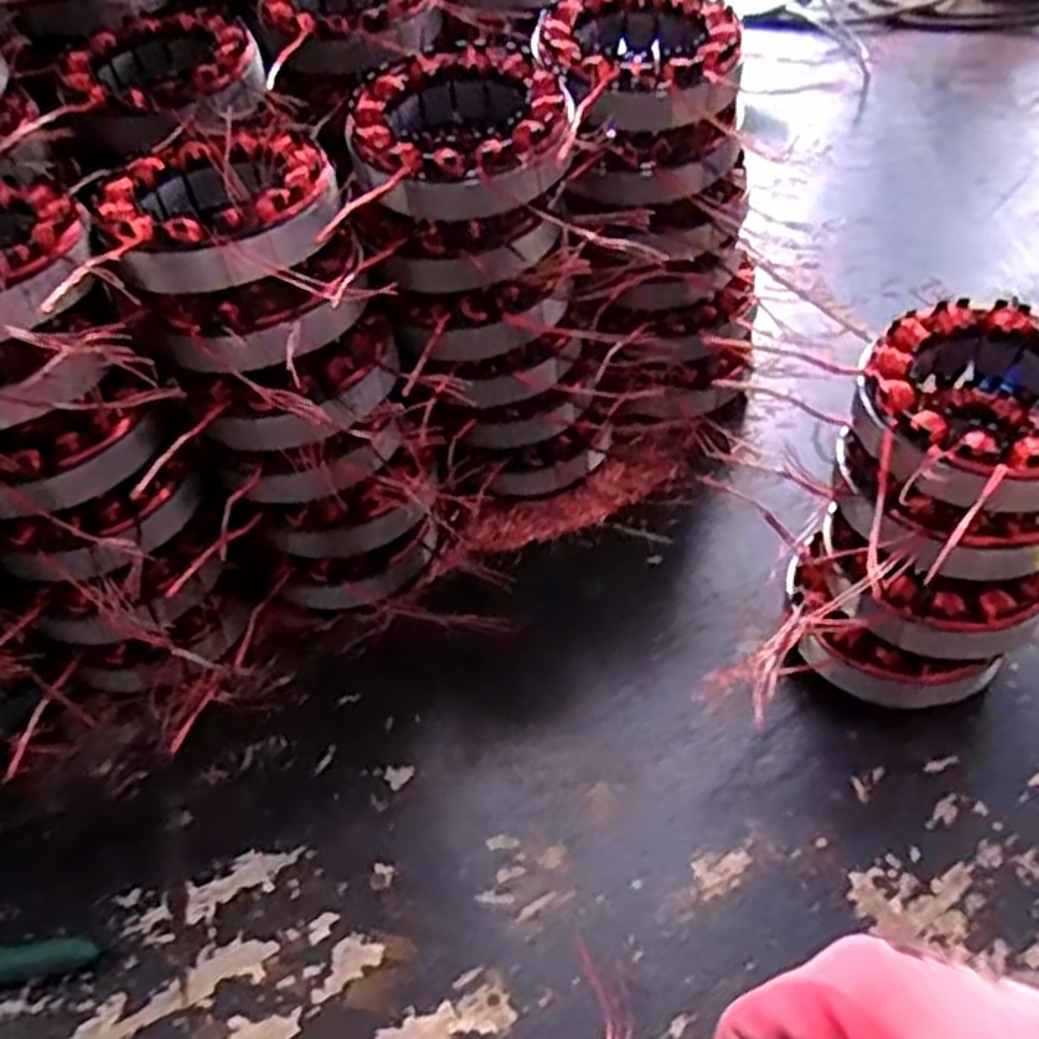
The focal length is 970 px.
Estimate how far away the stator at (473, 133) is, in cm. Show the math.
Edges: (345, 130), (570, 130)
Physical size ~ 9.0 cm
Apparent size = 570 - 345 = 225 px
Depth = focal length * physical size / apparent size = 970 * 9.0 / 225 = 38.8 cm
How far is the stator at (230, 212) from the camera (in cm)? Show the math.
Edges: (108, 247), (327, 155)
Physical size ~ 8.8 cm
Apparent size = sqrt((327 - 108)**2 + (247 - 155)**2) = 238 px
Depth = focal length * physical size / apparent size = 970 * 8.8 / 238 = 35.9 cm
